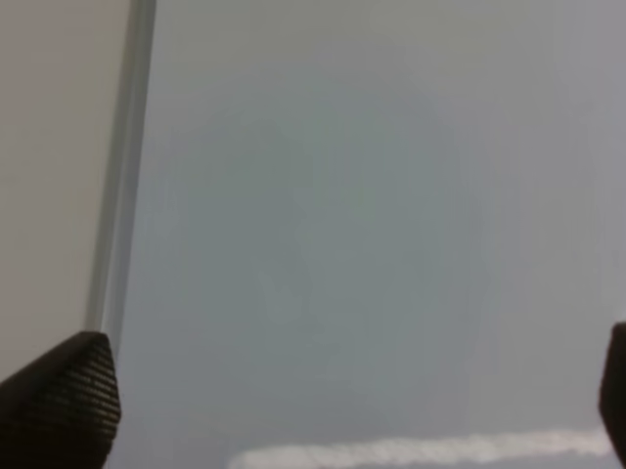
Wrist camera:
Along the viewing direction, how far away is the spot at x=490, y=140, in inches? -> 18.2
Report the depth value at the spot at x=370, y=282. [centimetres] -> 41.0
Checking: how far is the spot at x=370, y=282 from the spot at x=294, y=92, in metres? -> 0.169
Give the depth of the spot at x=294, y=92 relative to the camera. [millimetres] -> 474
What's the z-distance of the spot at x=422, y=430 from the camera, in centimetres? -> 35.5
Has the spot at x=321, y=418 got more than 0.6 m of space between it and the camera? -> No
